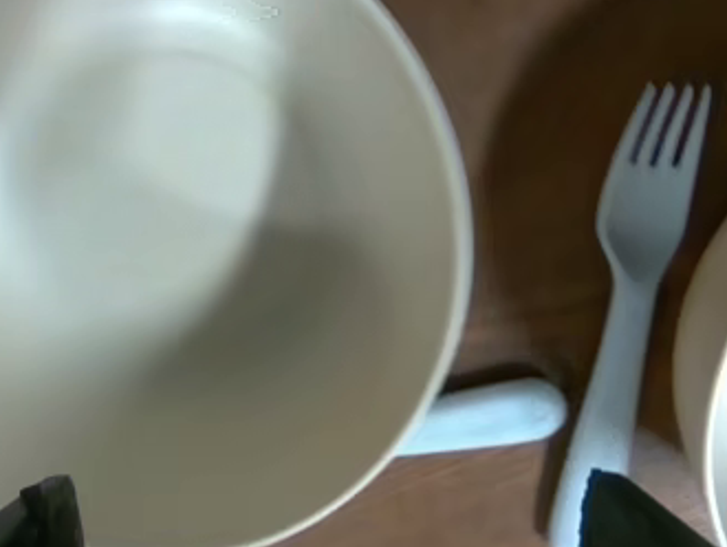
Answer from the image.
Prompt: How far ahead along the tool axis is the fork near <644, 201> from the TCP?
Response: 13.5 cm.

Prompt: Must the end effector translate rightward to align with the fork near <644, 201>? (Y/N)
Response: Y.

